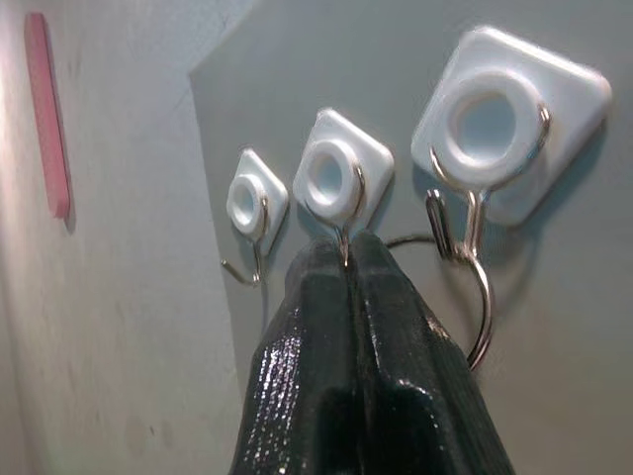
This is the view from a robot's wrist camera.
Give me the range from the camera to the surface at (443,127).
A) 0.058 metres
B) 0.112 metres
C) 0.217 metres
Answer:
B
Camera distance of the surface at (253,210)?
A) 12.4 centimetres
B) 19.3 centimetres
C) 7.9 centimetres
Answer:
B
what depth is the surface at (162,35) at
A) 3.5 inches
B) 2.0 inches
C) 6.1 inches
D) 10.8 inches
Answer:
D
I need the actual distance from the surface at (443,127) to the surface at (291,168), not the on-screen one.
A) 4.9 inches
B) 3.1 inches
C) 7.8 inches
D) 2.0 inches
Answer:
B
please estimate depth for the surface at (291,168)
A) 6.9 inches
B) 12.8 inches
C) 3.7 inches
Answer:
A
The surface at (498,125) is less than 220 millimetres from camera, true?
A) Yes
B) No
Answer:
A
